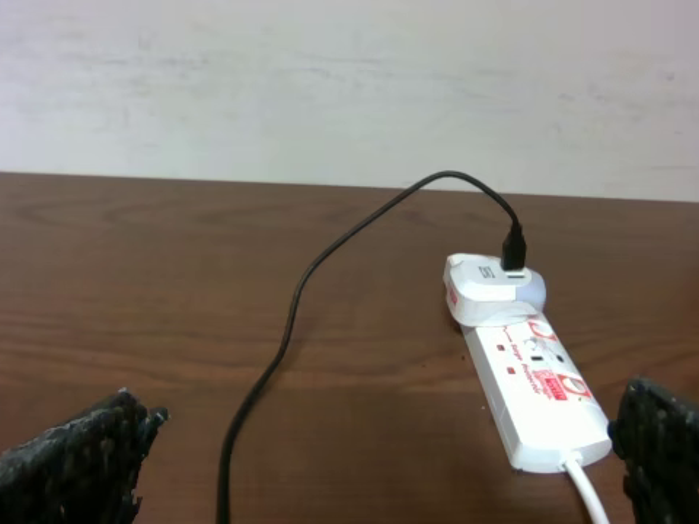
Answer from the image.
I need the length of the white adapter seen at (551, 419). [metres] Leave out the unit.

0.152

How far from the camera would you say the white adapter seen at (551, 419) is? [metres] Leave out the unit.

0.281

